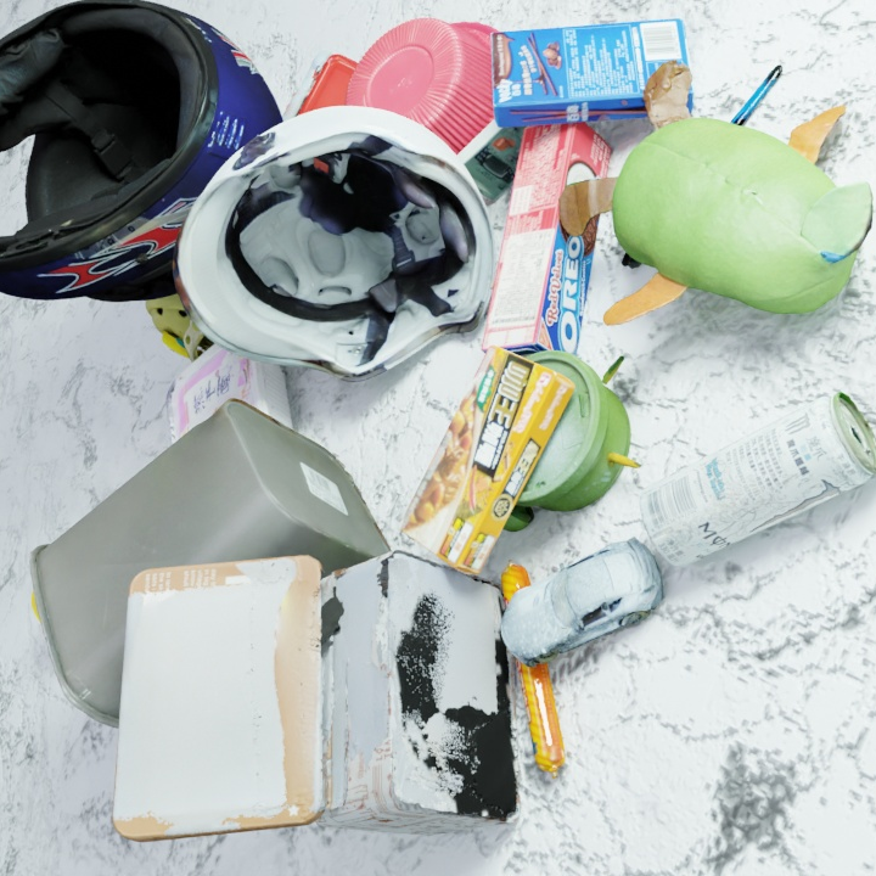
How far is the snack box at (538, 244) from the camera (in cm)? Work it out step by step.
Endpoints: (571, 124), (528, 352)
Physical size ~ 18.7 cm
Apparent size = sqrt((571 - 528)**2 + (352 - 124)**2) = 232 px
Focal length ~ 1120 px
Depth = focal length * physical size / apparent size = 1120 * 18.7 / 232 = 90.3 cm
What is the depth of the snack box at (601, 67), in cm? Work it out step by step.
Endpoints: (492, 78), (686, 63)
Physical size ~ 15.5 cm
Apparent size = sqrt((686 - 492)**2 + (78 - 63)**2) = 195 px
Depth = focal length * physical size / apparent size = 1120 * 15.5 / 195 = 89.0 cm
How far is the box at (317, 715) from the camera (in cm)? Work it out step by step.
Endpoints: (119, 697), (510, 697)
Physical size ~ 26.2 cm
Apparent size = 510 - 119 = 391 px
Depth = focal length * physical size / apparent size = 1120 * 26.2 / 391 = 75.0 cm
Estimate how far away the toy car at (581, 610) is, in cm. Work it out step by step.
Endpoints: (503, 642), (658, 566)
Physical size ~ 11.8 cm
Apparent size = sqrt((658 - 503)**2 + (642 - 566)**2) = 173 px
Depth = focal length * physical size / apparent size = 1120 * 11.8 / 173 = 76.4 cm
